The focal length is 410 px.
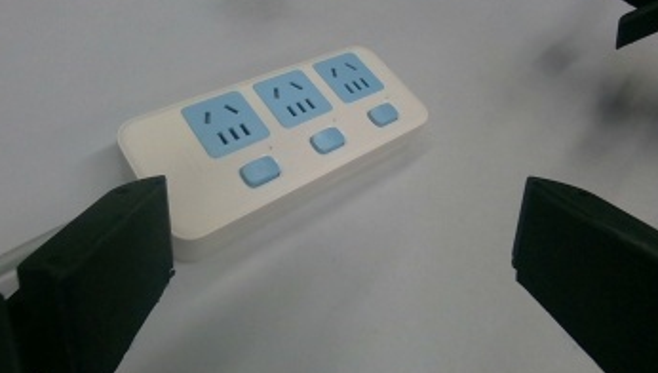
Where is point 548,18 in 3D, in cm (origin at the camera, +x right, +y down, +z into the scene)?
(21.8, -16.8, 41.5)

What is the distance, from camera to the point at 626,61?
0.41 metres

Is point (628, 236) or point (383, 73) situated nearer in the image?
point (628, 236)

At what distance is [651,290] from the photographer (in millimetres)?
67

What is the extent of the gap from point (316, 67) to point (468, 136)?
0.399 ft

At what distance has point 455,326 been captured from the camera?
216 mm

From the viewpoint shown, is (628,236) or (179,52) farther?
(179,52)

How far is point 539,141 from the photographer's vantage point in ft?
1.02

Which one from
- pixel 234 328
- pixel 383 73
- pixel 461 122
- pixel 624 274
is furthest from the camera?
pixel 461 122

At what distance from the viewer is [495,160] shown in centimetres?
28.8

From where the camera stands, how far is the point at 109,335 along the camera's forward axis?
7.0 cm

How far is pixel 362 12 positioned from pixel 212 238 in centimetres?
23.9

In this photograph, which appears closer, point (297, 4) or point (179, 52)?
point (179, 52)

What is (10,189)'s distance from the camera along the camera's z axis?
18.6 cm

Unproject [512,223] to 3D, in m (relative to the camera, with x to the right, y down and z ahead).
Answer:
(0.113, 0.023, 0.263)

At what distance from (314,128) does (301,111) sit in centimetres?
1.3

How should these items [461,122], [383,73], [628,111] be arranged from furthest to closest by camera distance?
[628,111] > [461,122] > [383,73]

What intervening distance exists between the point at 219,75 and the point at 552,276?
22.6 cm

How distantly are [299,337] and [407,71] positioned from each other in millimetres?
211

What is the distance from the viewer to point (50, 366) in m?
0.06

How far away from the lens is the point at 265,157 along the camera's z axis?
20.0cm

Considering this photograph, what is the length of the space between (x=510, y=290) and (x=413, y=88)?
15.1 cm

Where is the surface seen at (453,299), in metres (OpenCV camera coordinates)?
(0.065, 0.059, 0.224)
